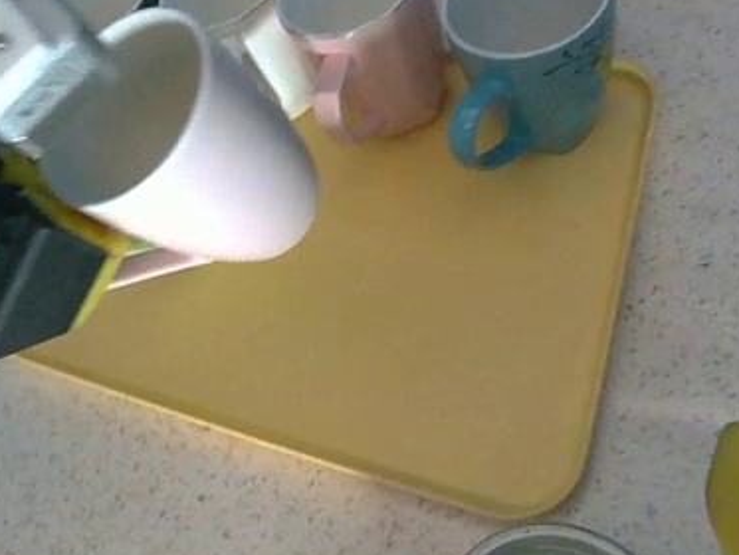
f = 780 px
Question: Suppose I rotate this shot 90° clockwise to make it portrait. Will the white mug at x=228, y=183 sit lower or higher in the frame than the light blue mug at x=527, y=10?
Answer: Higher

Question: If a robot used the light blue mug at x=527, y=10's position as its estimate of where the white mug at x=228, y=183 is, which way would that estimate be off in the image, left or right?
Answer: Right

Question: If you moved straight from the lens to each object at the same pace, which trip, to the light blue mug at x=527, y=10 or the white mug at x=228, y=183, would be slower?
Answer: The light blue mug

Question: If the image is revealed gradually from the bottom up, which of the light blue mug at x=527, y=10 or the white mug at x=228, y=183 appears last?
Answer: The light blue mug

